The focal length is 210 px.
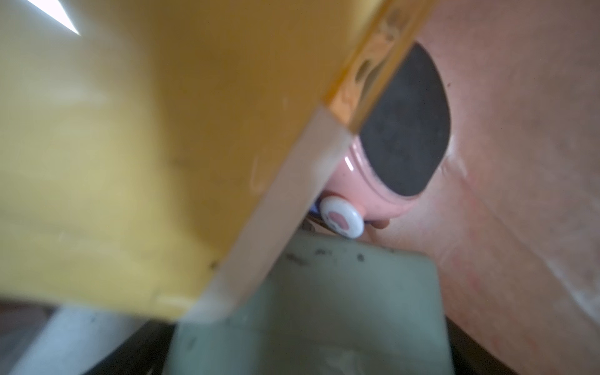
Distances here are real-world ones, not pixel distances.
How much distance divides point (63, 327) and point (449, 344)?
13.8 centimetres

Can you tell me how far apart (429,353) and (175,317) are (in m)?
0.069

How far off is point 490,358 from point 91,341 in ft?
0.456

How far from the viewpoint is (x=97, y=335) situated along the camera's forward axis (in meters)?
0.084

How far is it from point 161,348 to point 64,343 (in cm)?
4.7

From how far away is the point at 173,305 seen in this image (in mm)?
55

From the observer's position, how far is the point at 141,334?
0.069 metres

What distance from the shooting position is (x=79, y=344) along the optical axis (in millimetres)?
81

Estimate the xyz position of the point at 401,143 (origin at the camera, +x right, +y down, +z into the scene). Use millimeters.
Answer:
(34, -12, 67)

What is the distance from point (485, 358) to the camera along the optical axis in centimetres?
6.0

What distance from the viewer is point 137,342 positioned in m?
0.066

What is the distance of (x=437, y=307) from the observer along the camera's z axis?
0.063 meters

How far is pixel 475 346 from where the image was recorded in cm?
6.4

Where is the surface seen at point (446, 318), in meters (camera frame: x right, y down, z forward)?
(0.052, 0.043, 0.072)

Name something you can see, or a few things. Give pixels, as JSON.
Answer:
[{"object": "grey-green sharpener", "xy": [324, 308]}, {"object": "pink sharpener", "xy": [366, 181]}, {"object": "yellow sharpener", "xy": [146, 146]}]
